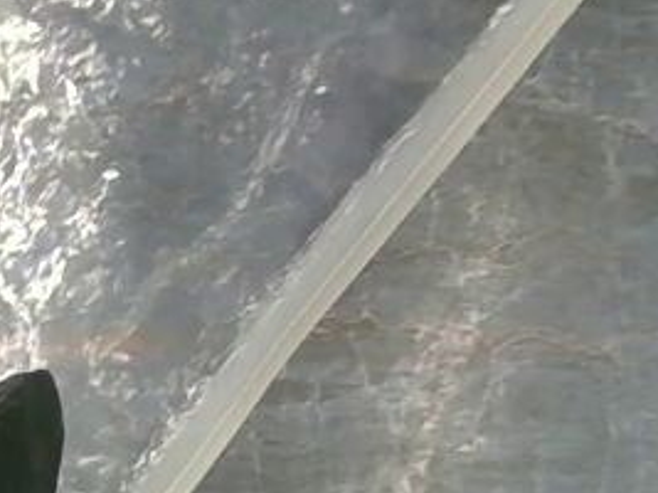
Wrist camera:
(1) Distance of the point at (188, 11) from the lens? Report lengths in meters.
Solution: The depth is 0.233 m.
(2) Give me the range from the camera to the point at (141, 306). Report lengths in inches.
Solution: I'd say 9.6 in.
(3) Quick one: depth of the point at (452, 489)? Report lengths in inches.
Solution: That's 10.3 in.
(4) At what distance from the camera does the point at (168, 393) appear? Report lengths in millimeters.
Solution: Approximately 249 mm.
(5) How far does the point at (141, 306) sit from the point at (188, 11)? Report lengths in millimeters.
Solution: Around 67 mm.
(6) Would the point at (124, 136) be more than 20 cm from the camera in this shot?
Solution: Yep.
